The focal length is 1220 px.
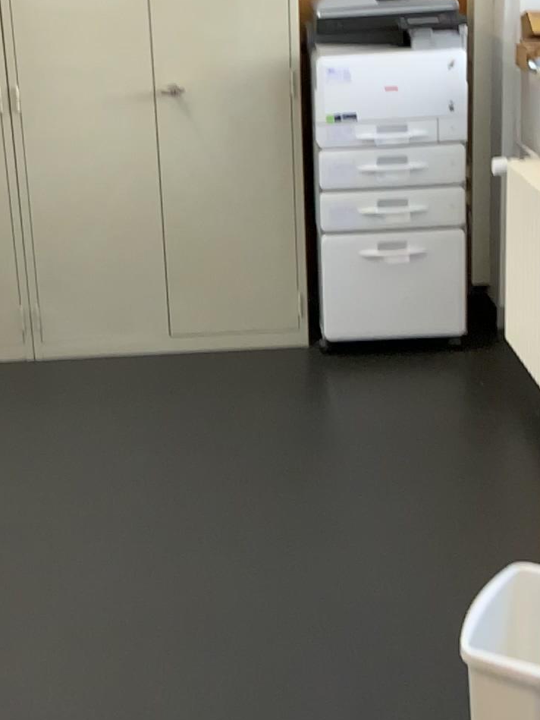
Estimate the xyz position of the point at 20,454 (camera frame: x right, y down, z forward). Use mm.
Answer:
(-744, 281, 3638)

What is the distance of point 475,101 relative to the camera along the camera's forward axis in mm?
4144

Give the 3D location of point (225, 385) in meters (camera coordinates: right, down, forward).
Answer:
(-0.15, 0.08, 4.11)

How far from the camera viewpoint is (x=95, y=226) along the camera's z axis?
4.21 m

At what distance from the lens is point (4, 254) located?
422 centimetres

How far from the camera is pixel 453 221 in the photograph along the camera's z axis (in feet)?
13.6

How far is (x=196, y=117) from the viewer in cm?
409

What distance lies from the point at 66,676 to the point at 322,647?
21.4 inches

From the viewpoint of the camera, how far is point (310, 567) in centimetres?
298

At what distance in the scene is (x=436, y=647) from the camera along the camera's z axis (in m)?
2.69

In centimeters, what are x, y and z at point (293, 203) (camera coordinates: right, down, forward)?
(8, -54, 421)

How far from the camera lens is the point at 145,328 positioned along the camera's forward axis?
14.2 feet

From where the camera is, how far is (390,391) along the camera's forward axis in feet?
13.2
